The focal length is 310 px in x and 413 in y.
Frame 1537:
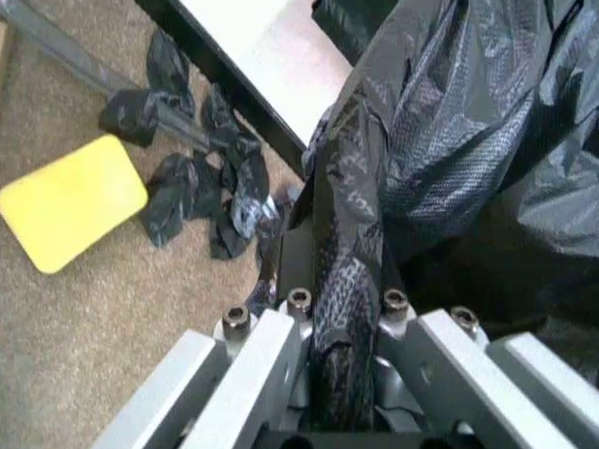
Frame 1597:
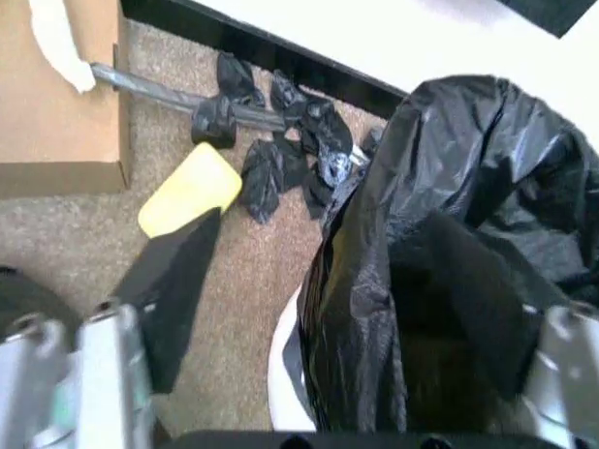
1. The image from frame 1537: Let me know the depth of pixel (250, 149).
~48.4 cm
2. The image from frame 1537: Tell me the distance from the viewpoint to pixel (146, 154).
~37.8 cm
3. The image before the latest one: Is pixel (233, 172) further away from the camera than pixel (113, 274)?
yep
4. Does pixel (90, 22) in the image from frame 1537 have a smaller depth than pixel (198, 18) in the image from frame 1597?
yep
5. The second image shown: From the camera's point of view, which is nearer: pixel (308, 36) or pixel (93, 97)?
pixel (93, 97)
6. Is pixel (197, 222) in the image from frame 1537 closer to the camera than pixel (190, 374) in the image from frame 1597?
nope
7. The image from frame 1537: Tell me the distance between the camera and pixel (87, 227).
~30.8 cm
